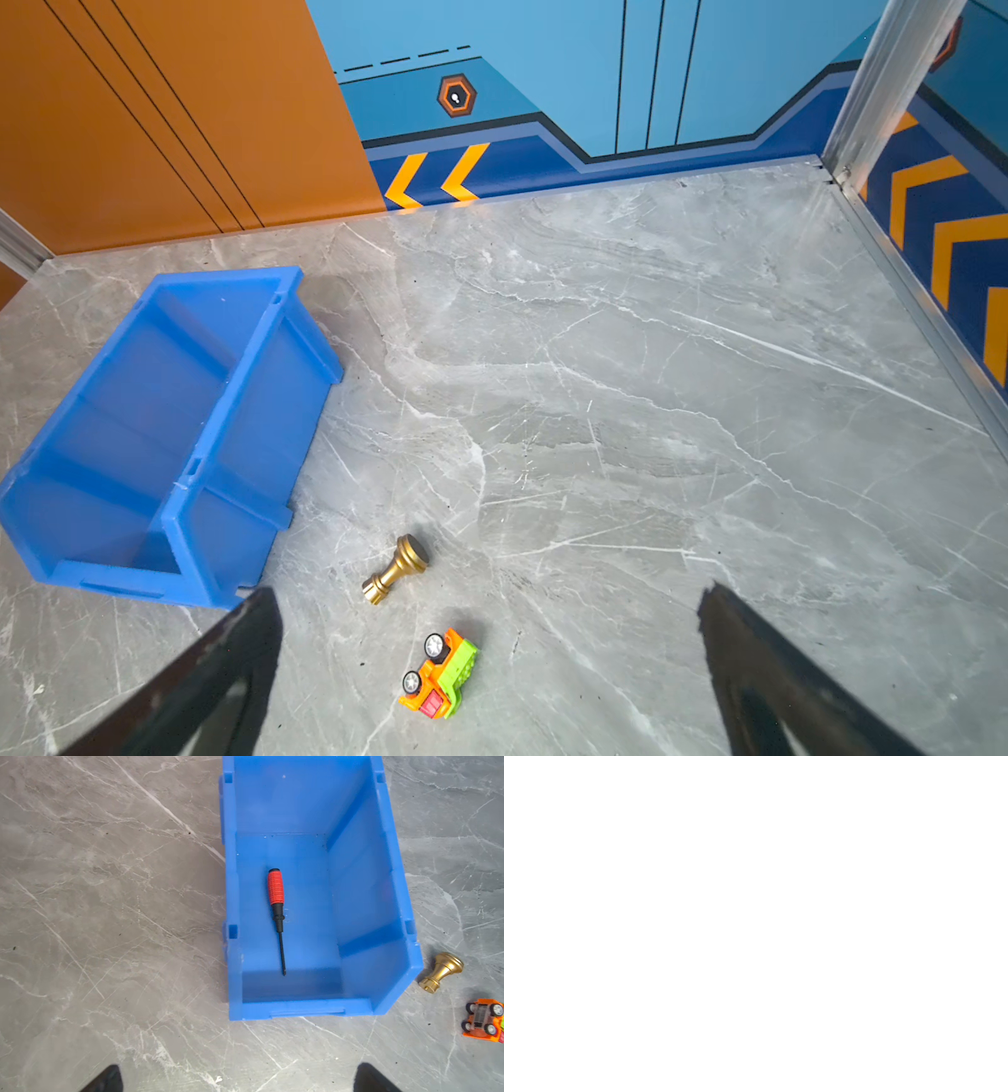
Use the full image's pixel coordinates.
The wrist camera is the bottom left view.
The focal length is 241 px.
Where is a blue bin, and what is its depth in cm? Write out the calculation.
Pixel: (231, 878)
Edge pixels: (226, 882), (404, 875)
Span in the image = √((404 - 226)² + (882 - 875)²) = 178 px
Actual span ≈ 15.4 cm
Depth = focal length · actual span / span in the image = 241 · 15.4 / 178 = 20.9 cm
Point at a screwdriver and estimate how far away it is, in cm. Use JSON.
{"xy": [276, 907], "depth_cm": 29.8}
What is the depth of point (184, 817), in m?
0.337
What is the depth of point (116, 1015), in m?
0.281
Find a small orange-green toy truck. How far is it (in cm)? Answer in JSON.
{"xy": [488, 1021], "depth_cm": 27.3}
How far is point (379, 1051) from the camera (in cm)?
28.5
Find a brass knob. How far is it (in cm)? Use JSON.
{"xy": [440, 971], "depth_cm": 29.1}
